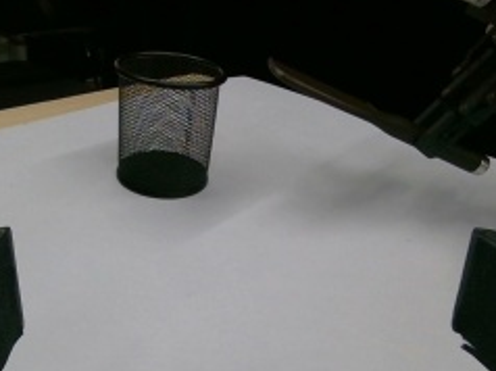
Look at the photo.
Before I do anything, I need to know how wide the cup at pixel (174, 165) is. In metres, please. 0.075 metres wide.
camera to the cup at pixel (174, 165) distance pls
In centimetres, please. The depth is 37.1 centimetres.
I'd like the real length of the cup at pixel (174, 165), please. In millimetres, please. My estimate is 127 millimetres.
